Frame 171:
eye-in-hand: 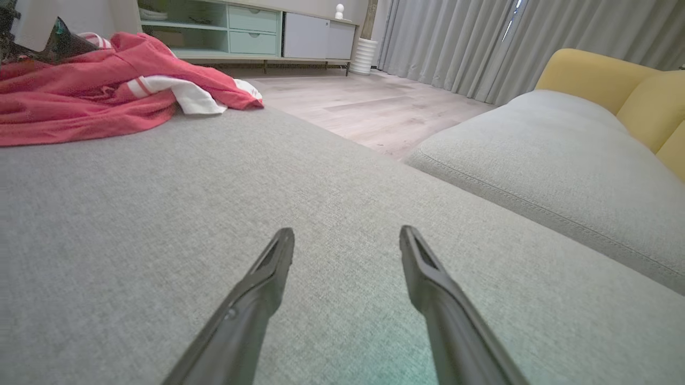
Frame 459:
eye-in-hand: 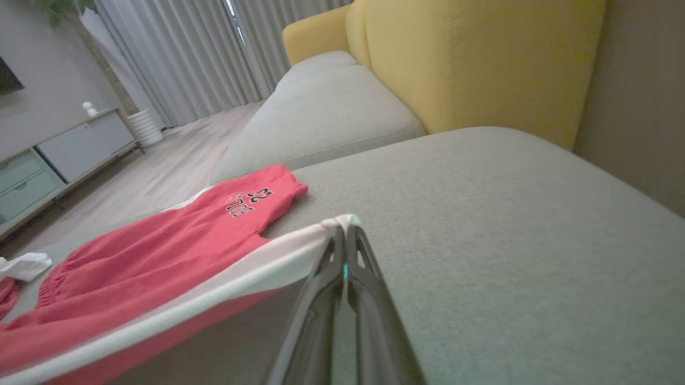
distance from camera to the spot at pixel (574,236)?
I'd estimate 8.5 inches.

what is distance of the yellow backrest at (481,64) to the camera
Roughly 18.9 inches.

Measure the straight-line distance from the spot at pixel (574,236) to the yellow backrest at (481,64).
Looks like 15.8 inches.

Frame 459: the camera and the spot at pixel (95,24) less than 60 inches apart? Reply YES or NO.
NO

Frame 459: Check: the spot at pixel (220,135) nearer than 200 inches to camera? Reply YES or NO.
YES

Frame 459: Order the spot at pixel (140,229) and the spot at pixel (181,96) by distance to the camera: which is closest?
The spot at pixel (140,229) is nearer.

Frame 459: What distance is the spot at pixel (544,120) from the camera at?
Around 21.0 inches.

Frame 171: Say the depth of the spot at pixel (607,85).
Estimated at 70.5 inches.

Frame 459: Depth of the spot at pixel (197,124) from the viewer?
Depth: 128.8 inches.

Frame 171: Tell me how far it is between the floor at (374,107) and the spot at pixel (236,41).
43.0 inches

